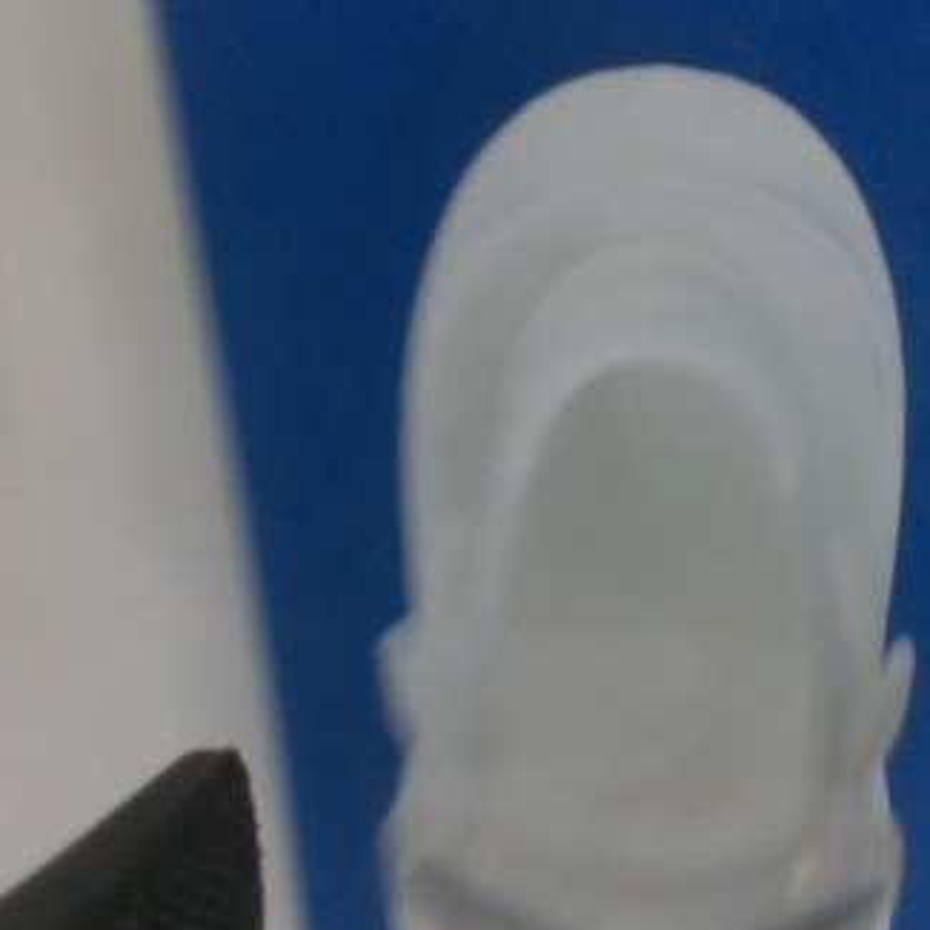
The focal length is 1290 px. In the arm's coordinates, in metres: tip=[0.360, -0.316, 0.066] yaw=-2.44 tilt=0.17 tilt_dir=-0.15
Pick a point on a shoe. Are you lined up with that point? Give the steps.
Shoe: at (648, 516)
Spot straight below the gripper: (701, 638)
Offset right in the picture ~ -0.006 m
Offset up in the picture ~ 0.016 m
Picture right, in the arm's axes = (cos(yaw), sin(yaw)) = (cos(-2.44), sin(-2.44)) = (-0.764, -0.645)
Picture up, in the arm's axes = (-sin(yaw), cos(yaw)) = (0.645, -0.764)
Move = offset right * picture right + offset up * picture up = -0.006 * (-0.764, -0.645) + 0.016 * (0.645, -0.764) = (0.015, -0.008) m
Goal = tip + move = (0.360, -0.316) + (0.015, -0.008) = (0.375, -0.324) m
Length of the move = sqrt(0.015**2 + (-0.008)**2) = 0.017 m
Lined up (within 0.02 m)? 0.017 < 0.02, so yes
